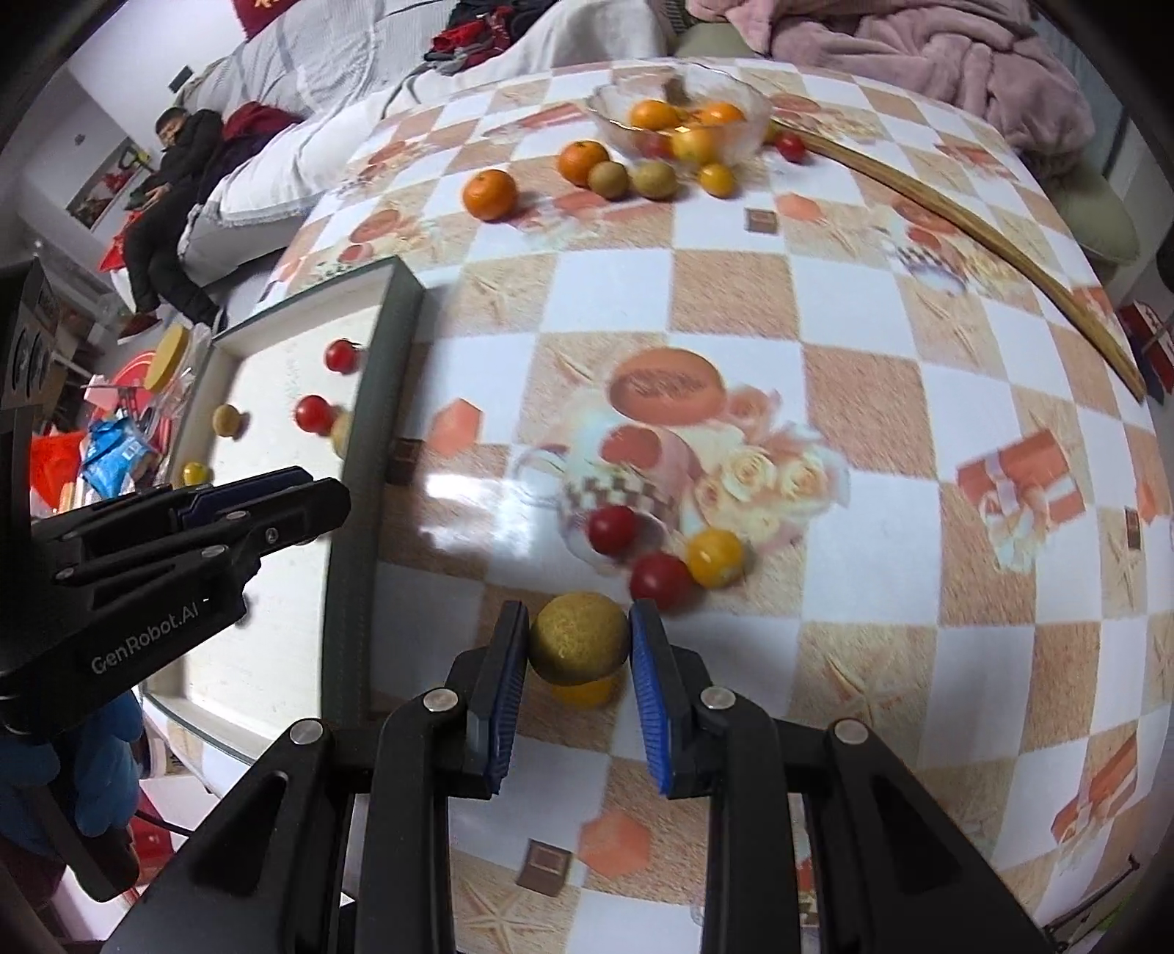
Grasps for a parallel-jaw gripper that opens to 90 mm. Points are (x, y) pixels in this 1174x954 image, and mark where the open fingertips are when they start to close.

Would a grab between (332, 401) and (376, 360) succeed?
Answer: No

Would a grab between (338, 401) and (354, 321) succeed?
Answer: No

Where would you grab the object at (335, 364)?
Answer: [[343, 335], [348, 387]]

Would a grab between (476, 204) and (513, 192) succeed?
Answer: No

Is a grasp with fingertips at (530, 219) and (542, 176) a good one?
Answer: No

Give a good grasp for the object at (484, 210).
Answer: [[440, 230], [549, 181]]

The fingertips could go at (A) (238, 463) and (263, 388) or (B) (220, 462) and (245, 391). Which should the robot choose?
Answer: B

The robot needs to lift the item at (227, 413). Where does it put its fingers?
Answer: [[217, 465], [252, 387]]

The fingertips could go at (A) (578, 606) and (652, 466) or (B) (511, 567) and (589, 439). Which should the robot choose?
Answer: A

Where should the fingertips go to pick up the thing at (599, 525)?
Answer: [[571, 563], [659, 501]]

